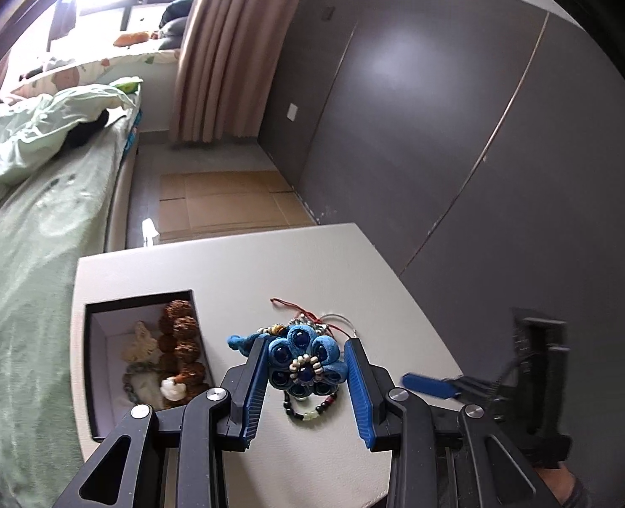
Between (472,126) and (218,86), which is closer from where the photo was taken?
(472,126)

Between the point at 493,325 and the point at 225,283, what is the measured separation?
63.2 cm

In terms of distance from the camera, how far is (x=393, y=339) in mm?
296

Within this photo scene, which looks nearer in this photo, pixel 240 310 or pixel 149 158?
pixel 240 310

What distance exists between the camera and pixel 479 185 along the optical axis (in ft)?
1.763

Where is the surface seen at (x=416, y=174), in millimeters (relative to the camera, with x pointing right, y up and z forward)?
(307, 239, 702)

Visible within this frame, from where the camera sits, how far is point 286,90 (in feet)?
4.166

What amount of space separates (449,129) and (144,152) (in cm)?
156.4

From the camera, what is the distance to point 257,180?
1318 millimetres

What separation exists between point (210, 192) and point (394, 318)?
1074 millimetres

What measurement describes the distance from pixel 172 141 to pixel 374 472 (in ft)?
5.650

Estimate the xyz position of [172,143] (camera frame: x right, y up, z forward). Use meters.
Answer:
(-0.897, 0.743, 1.401)

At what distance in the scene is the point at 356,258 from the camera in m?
0.384

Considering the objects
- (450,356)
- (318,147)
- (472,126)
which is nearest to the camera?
(450,356)

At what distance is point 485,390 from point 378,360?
0.129 m

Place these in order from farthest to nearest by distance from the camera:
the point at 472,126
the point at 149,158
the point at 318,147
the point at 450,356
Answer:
the point at 149,158 > the point at 318,147 > the point at 472,126 > the point at 450,356

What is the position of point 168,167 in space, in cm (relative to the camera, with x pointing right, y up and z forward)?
(-77.4, 49.1, 120.5)

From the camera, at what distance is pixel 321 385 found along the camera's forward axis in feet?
0.335

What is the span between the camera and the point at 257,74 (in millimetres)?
1260

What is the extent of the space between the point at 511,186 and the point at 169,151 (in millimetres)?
1654

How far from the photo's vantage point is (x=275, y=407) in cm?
20.4

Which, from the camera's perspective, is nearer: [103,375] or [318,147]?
[103,375]

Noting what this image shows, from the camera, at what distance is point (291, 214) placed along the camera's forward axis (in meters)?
1.179
